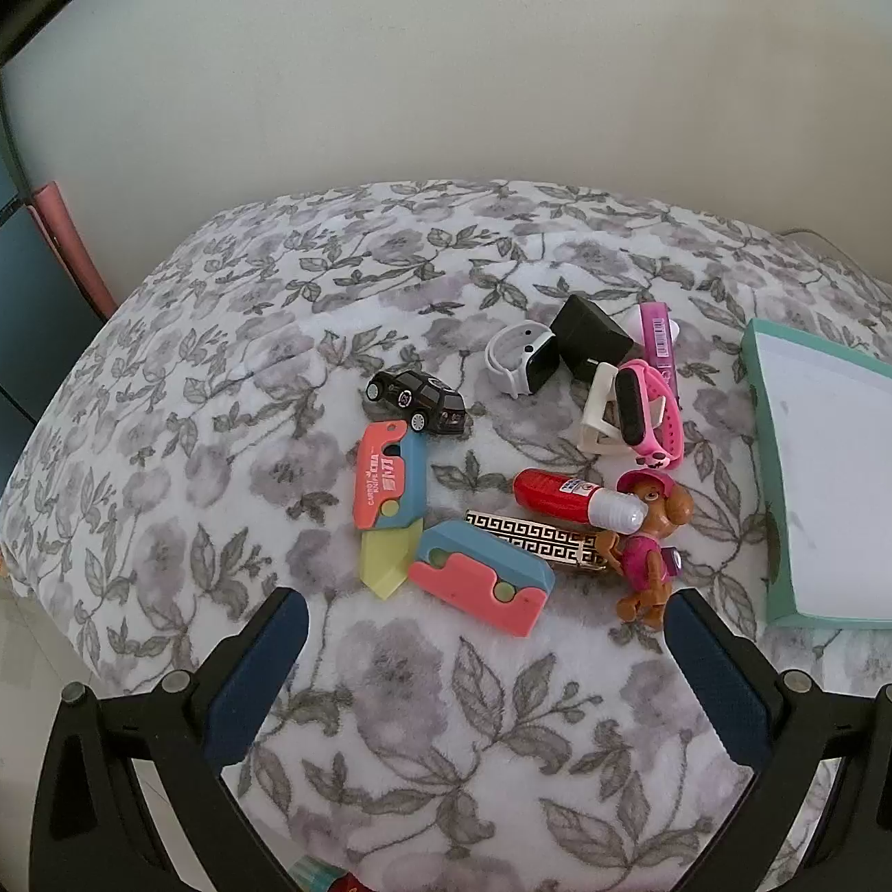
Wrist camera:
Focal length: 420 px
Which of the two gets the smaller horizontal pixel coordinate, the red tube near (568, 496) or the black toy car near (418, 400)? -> the black toy car
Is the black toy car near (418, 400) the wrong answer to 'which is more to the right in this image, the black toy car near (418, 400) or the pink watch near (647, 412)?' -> yes
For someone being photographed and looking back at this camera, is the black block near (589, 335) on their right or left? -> left
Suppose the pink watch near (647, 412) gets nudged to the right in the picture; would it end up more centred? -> no
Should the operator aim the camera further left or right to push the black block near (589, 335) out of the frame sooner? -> left
